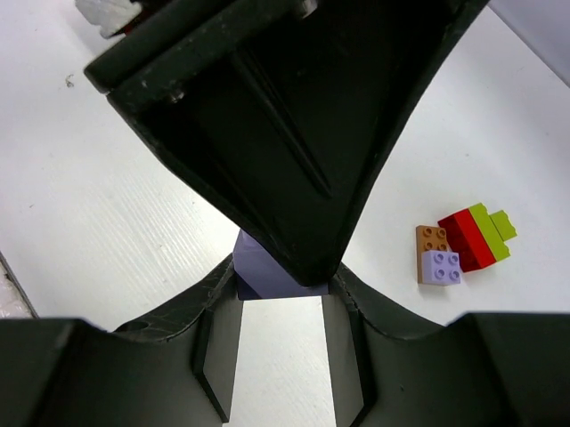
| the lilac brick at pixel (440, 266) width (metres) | 0.035 |
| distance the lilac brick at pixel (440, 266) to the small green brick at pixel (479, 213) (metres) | 0.077 |
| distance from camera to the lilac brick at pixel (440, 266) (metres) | 0.351 |
